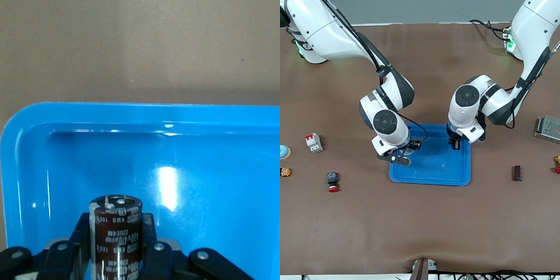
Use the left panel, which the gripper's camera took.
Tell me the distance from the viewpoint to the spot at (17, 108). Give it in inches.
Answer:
7.9 in
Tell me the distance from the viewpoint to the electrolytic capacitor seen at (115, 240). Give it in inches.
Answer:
5.0 in
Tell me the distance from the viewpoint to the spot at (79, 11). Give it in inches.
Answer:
7.5 in
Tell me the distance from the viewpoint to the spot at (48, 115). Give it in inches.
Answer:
6.6 in
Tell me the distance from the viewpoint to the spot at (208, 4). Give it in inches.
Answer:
7.6 in
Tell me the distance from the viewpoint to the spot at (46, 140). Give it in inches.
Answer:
7.8 in
